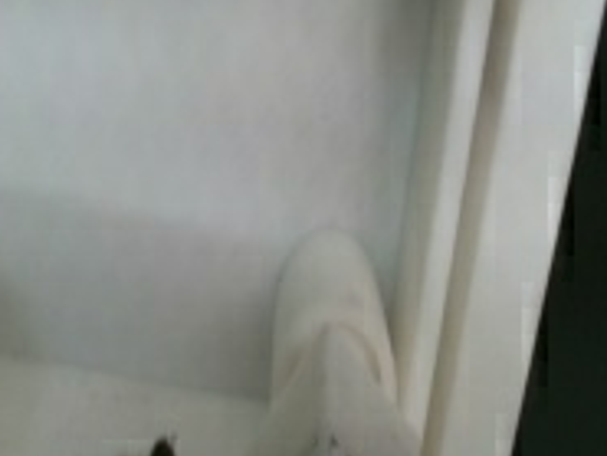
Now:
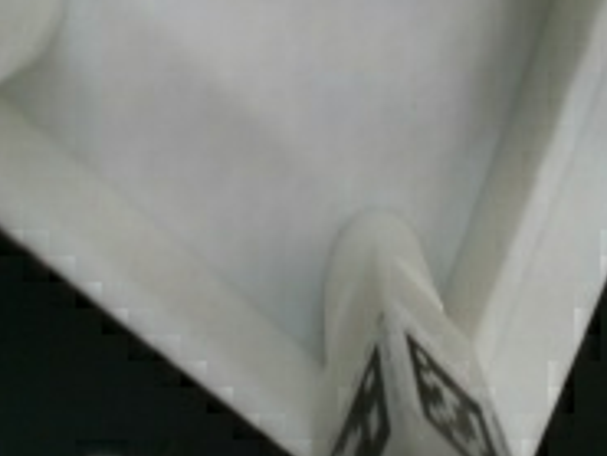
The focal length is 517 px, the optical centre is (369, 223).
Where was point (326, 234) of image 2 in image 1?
[266, 288]
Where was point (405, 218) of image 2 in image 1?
[340, 228]
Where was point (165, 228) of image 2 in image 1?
[113, 371]
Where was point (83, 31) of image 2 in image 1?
out of view
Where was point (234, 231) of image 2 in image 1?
[177, 337]
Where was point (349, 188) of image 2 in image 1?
[278, 233]
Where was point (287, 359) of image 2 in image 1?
[249, 430]
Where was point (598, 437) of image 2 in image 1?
[587, 317]
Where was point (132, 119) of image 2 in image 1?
[58, 295]
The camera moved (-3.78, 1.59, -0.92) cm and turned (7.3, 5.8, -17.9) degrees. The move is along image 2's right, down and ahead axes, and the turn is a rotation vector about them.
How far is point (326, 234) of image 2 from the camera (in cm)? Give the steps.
Same point in image 1: (266, 288)
Lens distortion: small, but non-square pixels can throw off triangulation
Depth: about 15.9 cm
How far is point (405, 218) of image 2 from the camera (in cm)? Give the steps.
Same point in image 1: (340, 228)
Lens distortion: small
With the camera's turn undone = (340, 228) rotated by (-7.3, -5.8, 17.9) degrees = (277, 276)
Disparity in x = 277 - 405 = -128 px
Pixels from centre = 277 - 369 = -92 px
Depth = (focal length * move right - pixels from centre * move ahead) / disparity = (517 * (-3.78) - (-92) * (-0.92)) / (-128) = (-1954.26 - 84.64) / (-128) = -2038.9 / (-128) = 15.9 cm
